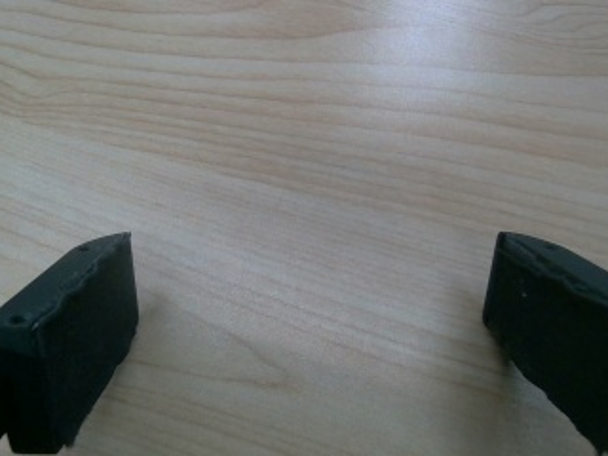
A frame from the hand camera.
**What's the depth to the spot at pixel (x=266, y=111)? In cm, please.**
Roughly 13.1 centimetres

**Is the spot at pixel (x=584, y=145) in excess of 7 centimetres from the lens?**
Yep

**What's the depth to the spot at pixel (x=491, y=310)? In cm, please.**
Roughly 9.5 centimetres

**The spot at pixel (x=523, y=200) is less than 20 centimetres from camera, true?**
Yep

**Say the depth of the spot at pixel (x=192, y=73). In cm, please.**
Roughly 13.7 centimetres

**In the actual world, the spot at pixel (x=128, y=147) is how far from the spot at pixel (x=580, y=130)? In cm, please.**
Roughly 13.9 centimetres

